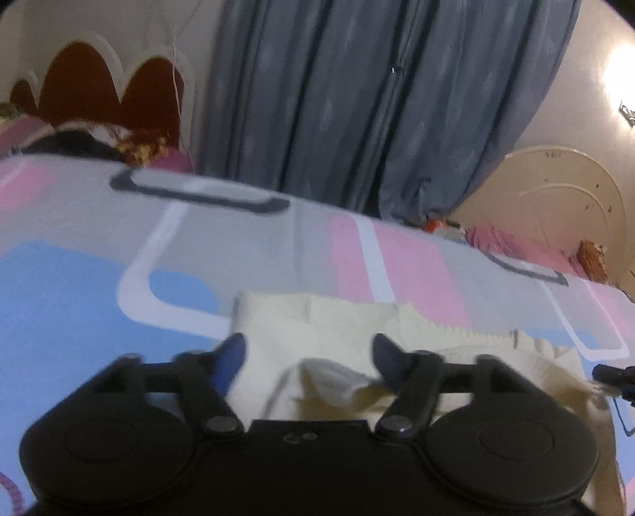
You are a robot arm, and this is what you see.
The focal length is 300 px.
what is distance of pixel x=282, y=147 to the camera
No need to be exact.

Approx. 1106 mm

what is distance of pixel x=526, y=321 to the camera
No need to be exact.

Approx. 312 mm

what is distance of pixel x=217, y=218 to the camera
No need to be exact.

Approx. 321 mm

what is distance of pixel x=338, y=71 to the camera
No need to be exact.

Approx. 939 mm

what is distance of pixel x=230, y=257 to the camera
No need to be exact.

Approx. 279 mm

what is distance of pixel x=552, y=239 to the camera
No need to be exact.

Approx. 1315 mm

